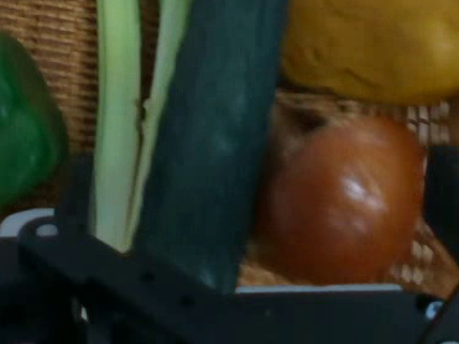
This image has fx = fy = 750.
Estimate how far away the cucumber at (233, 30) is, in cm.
26.1
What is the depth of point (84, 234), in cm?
13.3
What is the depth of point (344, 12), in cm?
27.6
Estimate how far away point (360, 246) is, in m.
0.240
